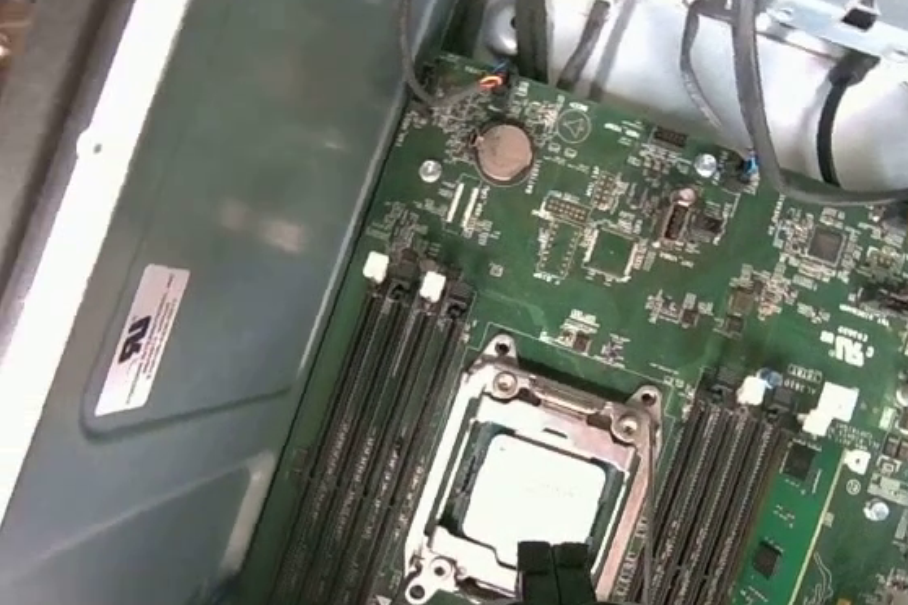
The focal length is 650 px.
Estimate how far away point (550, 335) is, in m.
0.235
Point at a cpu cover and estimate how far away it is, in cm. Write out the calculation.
Pixel: (567, 397)
Endpoints: (433, 460), (636, 529)
Apparent size = √((636 - 433)² + (529 - 460)²) = 214 px
Physical size ≈ 7.7 cm
Distance = focal length · physical size / apparent size = 650 · 7.7 / 214 = 23.4 cm
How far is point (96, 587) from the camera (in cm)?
14.5
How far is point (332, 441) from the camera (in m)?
0.233
